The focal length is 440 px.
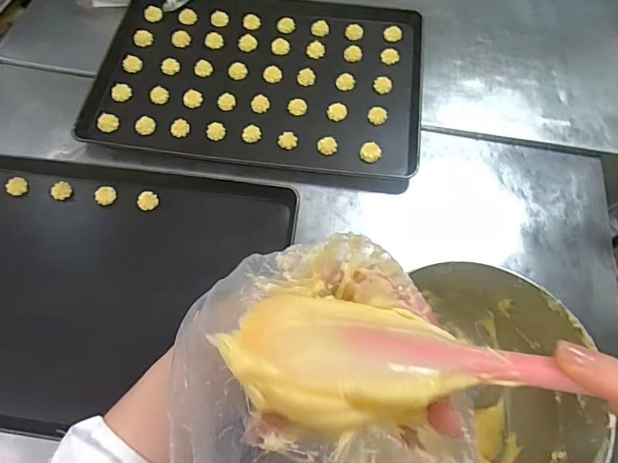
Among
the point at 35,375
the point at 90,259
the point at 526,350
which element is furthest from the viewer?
the point at 90,259

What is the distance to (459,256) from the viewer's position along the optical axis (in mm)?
690

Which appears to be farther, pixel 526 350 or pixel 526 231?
pixel 526 231

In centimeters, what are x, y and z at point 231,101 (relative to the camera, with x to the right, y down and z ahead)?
(-14.4, -24.0, 80.3)

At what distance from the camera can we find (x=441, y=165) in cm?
76.6

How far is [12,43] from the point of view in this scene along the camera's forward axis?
3.130ft

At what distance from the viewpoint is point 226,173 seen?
744mm

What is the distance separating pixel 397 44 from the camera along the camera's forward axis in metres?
0.856

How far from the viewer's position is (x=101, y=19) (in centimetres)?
94.9

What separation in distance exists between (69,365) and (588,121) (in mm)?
946

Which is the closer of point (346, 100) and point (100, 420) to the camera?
point (100, 420)

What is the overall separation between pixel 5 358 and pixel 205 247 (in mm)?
323

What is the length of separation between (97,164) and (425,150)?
574mm

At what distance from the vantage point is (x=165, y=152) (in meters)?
0.767

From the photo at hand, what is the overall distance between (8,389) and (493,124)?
87.9cm

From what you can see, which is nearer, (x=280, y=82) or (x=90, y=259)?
(x=90, y=259)

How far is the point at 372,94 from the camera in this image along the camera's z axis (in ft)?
2.674

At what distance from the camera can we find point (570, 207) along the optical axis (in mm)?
732

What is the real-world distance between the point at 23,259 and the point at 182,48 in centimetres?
49.2

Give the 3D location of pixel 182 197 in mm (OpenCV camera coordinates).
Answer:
(-212, -56, 726)

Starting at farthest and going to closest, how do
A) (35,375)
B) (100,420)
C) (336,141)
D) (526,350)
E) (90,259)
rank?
(336,141), (90,259), (35,375), (526,350), (100,420)

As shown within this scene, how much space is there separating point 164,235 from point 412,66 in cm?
55.1

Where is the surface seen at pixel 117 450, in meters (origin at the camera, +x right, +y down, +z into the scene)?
(-0.126, 0.144, 0.286)
